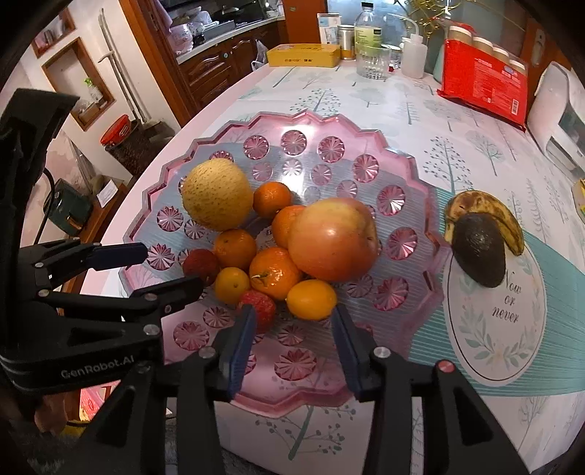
What's the depth to the avocado? [centimetres]
Close to 15.4 cm.
Quick check: width of the apple located at (333, 244)? [centimetres]
Somewhere near 6.6 cm.
